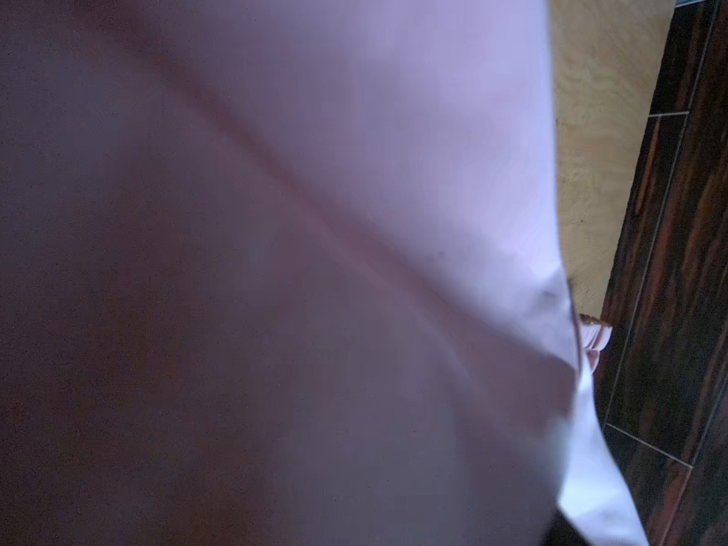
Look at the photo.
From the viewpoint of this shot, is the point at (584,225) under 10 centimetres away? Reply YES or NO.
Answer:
NO
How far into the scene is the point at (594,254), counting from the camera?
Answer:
31.8 centimetres
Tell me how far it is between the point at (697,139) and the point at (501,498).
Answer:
51.9 centimetres
